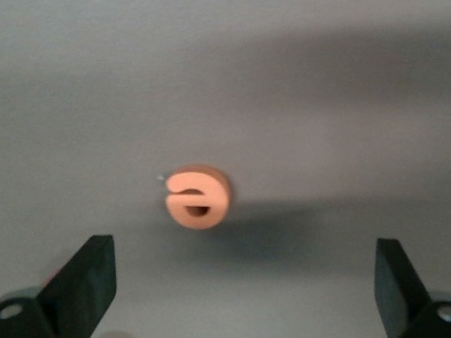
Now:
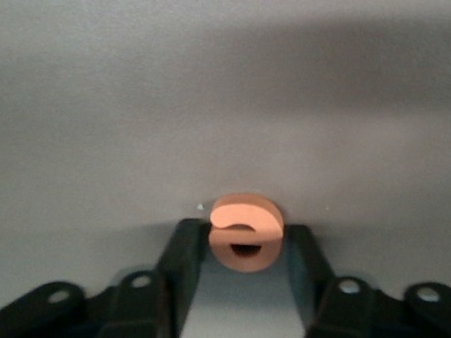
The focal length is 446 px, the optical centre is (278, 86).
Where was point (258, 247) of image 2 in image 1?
[207, 208]
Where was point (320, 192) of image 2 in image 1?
[259, 162]
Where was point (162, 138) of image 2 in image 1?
[127, 120]
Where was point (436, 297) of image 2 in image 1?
on the gripper
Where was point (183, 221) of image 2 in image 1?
[146, 189]
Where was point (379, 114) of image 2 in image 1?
[303, 95]
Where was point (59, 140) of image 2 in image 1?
[42, 124]
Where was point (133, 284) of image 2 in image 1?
on the gripper
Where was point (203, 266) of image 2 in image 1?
[165, 227]
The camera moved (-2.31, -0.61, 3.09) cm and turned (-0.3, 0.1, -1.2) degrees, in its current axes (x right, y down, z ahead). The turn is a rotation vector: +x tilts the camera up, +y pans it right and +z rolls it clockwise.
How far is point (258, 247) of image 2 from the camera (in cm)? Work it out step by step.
In image 1: (207, 208)
Lens distortion: small
Without the rotation = (207, 208) rotated by (0.3, -0.1, 1.2) degrees = (204, 204)
Disparity in x = 204 - 258 = -54 px
Pixels from centre = 204 - 278 = -74 px
Depth = (focal length * move right - pixels from centre * move ahead) / disparity = (446 * (-2.31) - (-74) * 3.09) / (-54) = (-1030.26 - (-228.66)) / (-54) = -801.6 / (-54) = 14.8 cm
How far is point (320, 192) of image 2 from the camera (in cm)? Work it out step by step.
In image 1: (259, 162)
Lens distortion: small
Without the rotation = (259, 162) rotated by (0.3, -0.1, 1.2) degrees = (257, 159)
Disparity in x = 257 - 320 = -63 px
Pixels from centre = 257 - 278 = -21 px
Depth = (focal length * move right - pixels from centre * move ahead) / disparity = (446 * (-2.31) - (-21) * 3.09) / (-63) = (-1030.26 - (-64.89)) / (-63) = -965.37 / (-63) = 15.3 cm
